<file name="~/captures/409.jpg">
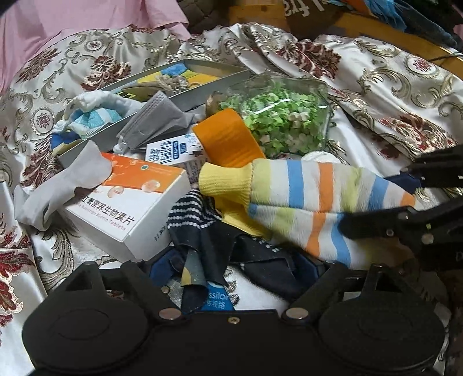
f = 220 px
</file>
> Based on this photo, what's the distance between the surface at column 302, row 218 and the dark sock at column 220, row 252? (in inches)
about 2.2 in
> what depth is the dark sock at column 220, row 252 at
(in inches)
about 5.3 in
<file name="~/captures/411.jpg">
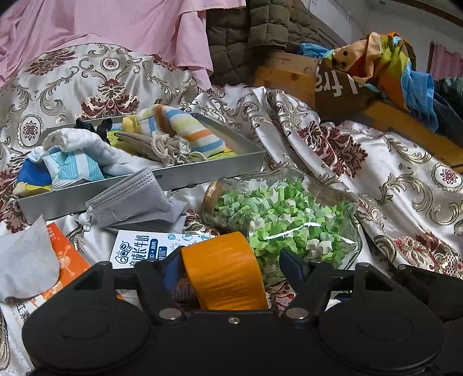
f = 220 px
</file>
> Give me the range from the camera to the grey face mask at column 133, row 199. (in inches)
about 6.6 in
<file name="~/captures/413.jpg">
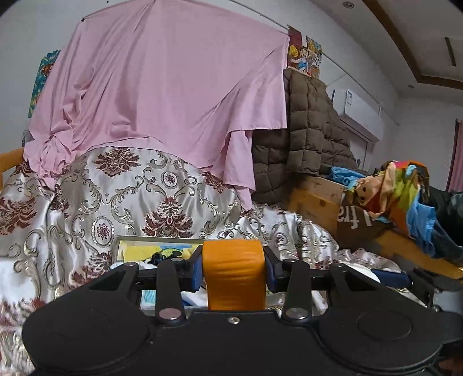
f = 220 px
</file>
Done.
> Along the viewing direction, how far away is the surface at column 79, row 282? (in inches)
about 12.9 in
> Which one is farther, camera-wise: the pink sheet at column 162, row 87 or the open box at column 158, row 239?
the pink sheet
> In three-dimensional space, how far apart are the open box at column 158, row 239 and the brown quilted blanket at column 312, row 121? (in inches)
about 28.9 in
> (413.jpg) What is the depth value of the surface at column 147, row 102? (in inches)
about 36.0 in
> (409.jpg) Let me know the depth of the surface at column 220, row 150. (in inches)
about 7.5 in
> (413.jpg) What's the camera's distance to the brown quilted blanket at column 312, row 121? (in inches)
about 32.3 in
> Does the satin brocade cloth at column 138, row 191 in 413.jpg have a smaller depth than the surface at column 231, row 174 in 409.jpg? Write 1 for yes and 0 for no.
0
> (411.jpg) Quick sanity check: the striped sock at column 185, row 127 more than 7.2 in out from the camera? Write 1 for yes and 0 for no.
1
